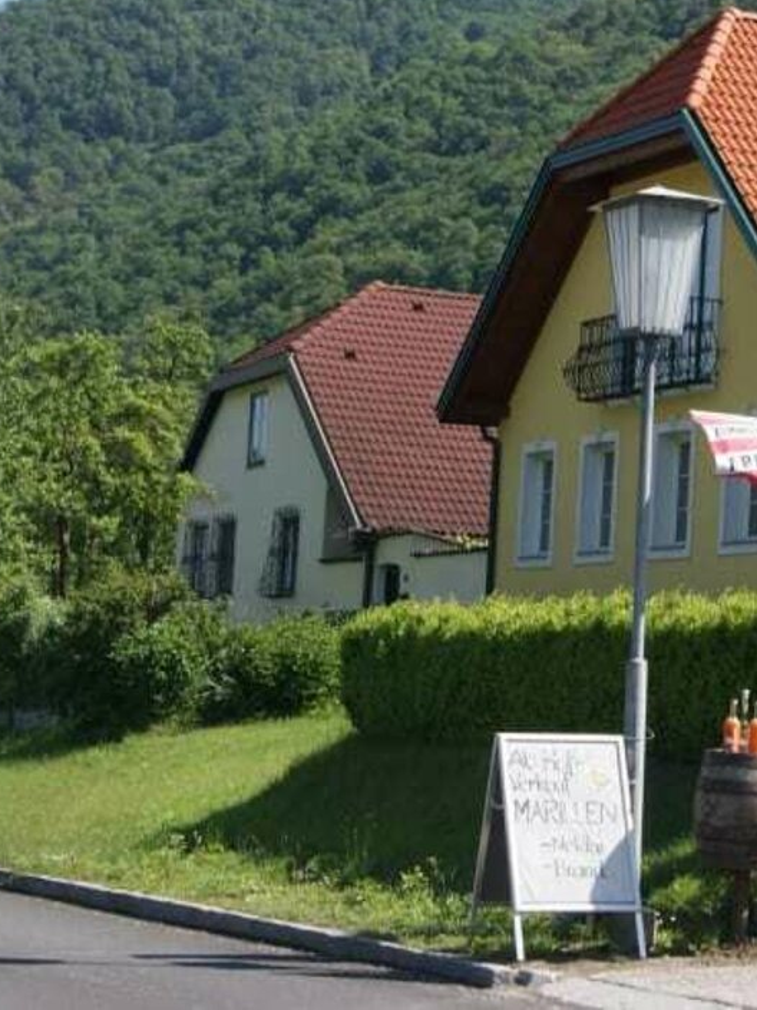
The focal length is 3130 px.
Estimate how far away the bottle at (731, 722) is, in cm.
1850.0
